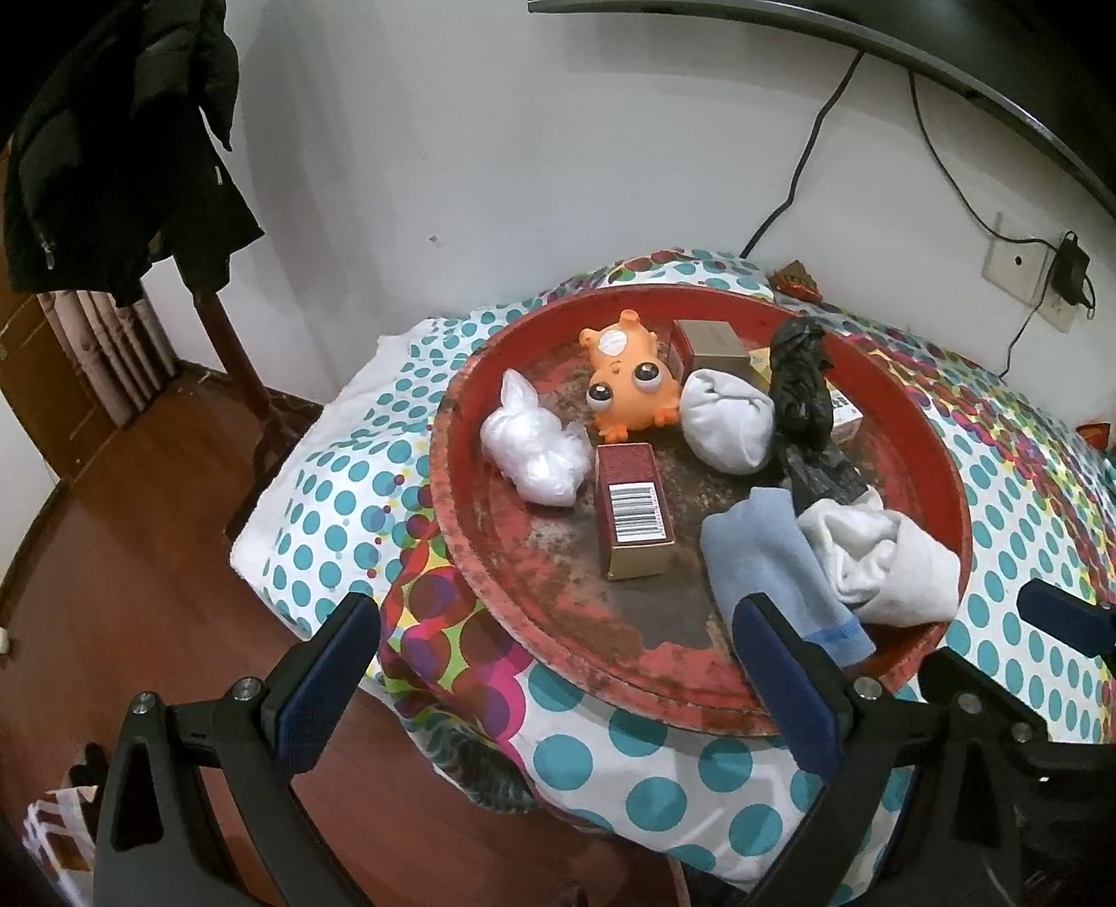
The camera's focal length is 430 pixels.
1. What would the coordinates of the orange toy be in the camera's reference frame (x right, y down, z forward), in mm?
(43, -53, 237)
